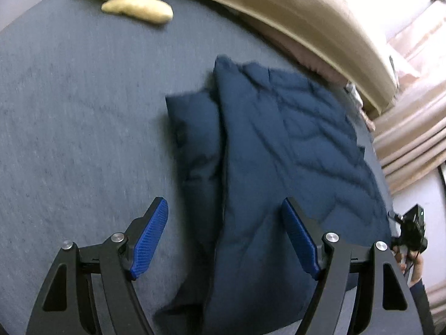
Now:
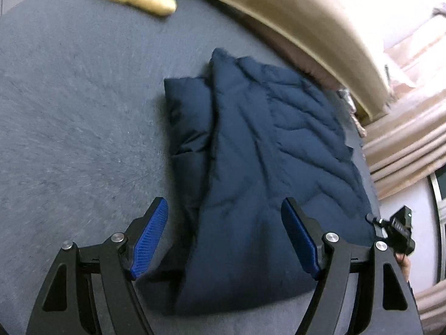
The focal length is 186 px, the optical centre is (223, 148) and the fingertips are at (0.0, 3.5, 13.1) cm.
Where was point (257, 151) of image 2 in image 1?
[272, 169]
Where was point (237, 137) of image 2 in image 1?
[249, 155]
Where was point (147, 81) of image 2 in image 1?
[148, 99]
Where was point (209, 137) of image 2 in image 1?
[219, 161]
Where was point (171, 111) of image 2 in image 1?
[177, 132]
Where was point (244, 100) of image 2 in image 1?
[254, 112]
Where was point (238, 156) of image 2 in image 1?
[253, 180]
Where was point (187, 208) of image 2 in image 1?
[202, 242]
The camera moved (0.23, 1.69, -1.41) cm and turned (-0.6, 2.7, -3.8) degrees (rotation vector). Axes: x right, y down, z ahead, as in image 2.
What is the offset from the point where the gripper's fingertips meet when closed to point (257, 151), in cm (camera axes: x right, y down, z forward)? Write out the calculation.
Same point in image 1: (272, 169)
Lens distortion: small
With the camera's turn undone = (272, 169) rotated by (0.6, -2.7, 3.8) degrees = (261, 170)
Shift in y = 170 - 151 = 19 px
Pixels from centre = 170 - 148 = 22 px
Depth = (focal length * move down - pixels from centre * move ahead) / shift = (186 * 1.69 - 22 * (-1.41)) / 19 = (314.34 - (-31.02)) / 19 = 345.36 / 19 = 18.2 cm
Right of the camera = (x - centre x) * depth / focal length = (257 - 223) * 18.2 / 186 = 3.3 cm
Down from the camera = (y - centre y) * depth / focal length = (151 - 148) * 18.2 / 186 = 0.3 cm
From the fingertips = (right, down, depth) - fingertips = (3.3, 0.3, 18.2) - (0.0, 3.5, 13.1) = (3.3, -3.2, 5.1) cm
Would the fingertips close on that exact spot? no
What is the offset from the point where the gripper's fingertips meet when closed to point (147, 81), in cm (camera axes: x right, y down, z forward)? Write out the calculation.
Same point in image 1: (148, 99)
Lens distortion: too large to triangulate
Depth by eye ≈ 19.0 cm
Right of the camera ≈ -8.7 cm
Down from the camera ≈ -7.6 cm
From the fingertips = (right, down, depth) - fingertips = (-8.7, -7.6, 19.0) - (0.0, 3.5, 13.1) = (-8.7, -11.1, 5.9) cm
Would the fingertips close on that exact spot? no
